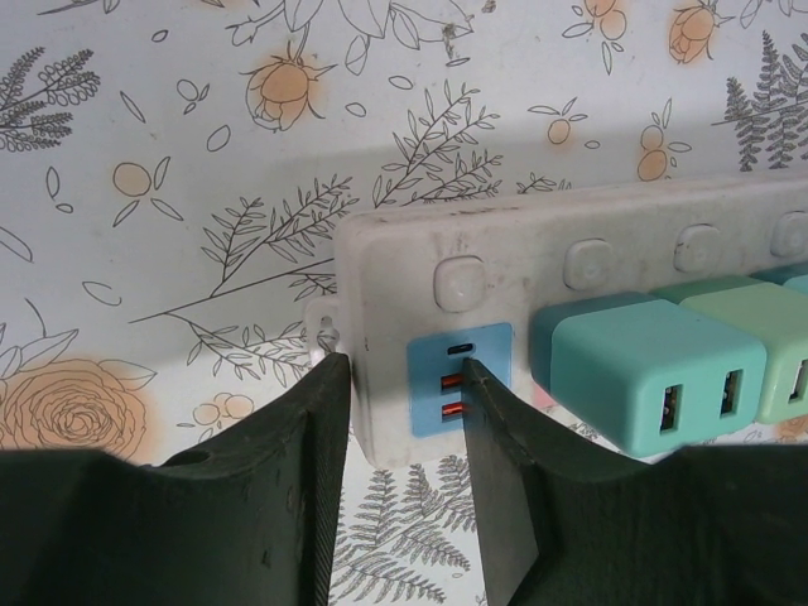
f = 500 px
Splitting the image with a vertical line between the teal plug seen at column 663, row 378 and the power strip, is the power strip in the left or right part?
left
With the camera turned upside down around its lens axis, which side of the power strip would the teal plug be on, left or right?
left
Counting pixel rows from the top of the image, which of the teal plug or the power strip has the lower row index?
the power strip
